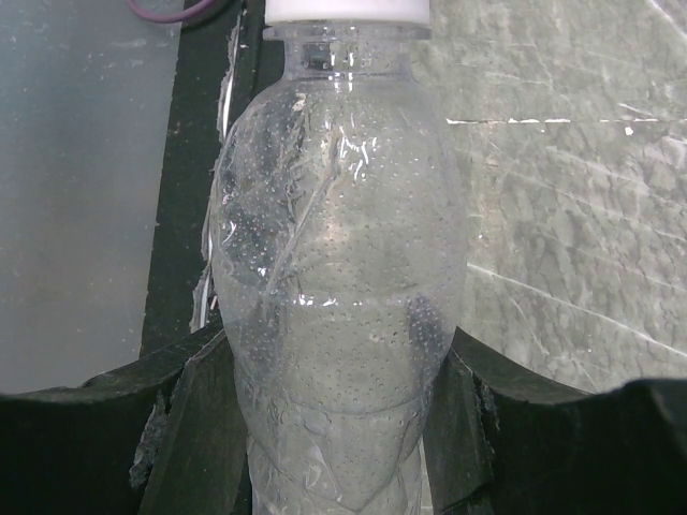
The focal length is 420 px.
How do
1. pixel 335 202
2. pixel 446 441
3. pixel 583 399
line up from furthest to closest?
pixel 446 441 > pixel 335 202 > pixel 583 399

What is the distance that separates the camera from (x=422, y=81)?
1.129ft

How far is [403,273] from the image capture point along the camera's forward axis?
7.1cm

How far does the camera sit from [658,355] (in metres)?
0.284

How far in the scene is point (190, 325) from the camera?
1.091ft

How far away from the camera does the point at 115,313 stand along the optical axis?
0.346 meters

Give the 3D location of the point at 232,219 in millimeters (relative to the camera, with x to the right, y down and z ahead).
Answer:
(-22, -7, 79)

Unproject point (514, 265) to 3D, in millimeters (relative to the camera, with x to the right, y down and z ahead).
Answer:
(120, 7, 308)

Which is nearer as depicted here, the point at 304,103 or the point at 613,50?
the point at 304,103

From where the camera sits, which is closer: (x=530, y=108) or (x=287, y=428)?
(x=287, y=428)

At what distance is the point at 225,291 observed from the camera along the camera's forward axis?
0.081 metres

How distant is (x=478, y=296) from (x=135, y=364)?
0.260 metres

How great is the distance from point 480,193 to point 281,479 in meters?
0.275

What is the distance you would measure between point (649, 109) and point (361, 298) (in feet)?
1.149

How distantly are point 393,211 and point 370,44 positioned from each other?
0.097ft

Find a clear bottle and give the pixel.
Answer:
(344, 247)

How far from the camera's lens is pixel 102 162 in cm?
37.3

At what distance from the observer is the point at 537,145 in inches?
12.64
